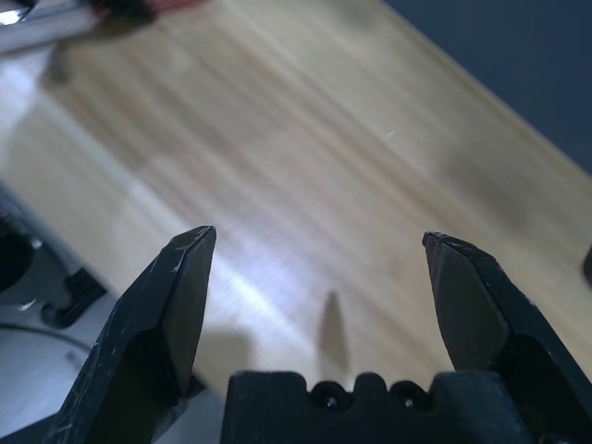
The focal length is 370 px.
Given point (480, 127) and point (131, 349), the farther one from the lens is point (480, 127).
Between point (134, 206) and point (480, 127), the distance is 0.251 m.
The camera is separated from point (410, 201) by 0.249 m.
Comparing how far point (395, 113) and point (62, 327) are from the camera, the farther is point (62, 327).
Comparing point (563, 238) with point (134, 206), the nearer to the camera is point (134, 206).
